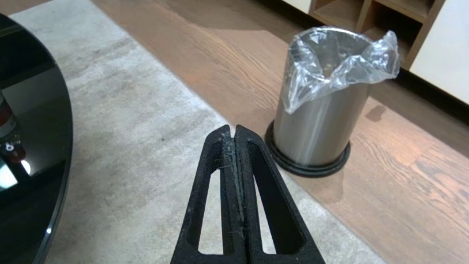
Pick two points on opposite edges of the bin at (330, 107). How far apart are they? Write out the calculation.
True size ≈ 35.7 cm
Opposite edges: (313, 176), (351, 31)
Apparent size = √((351 − 313)² + (176 − 31)²) = 150 px
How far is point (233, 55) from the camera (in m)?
1.316
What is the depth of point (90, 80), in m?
1.226
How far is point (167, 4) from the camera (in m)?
1.543
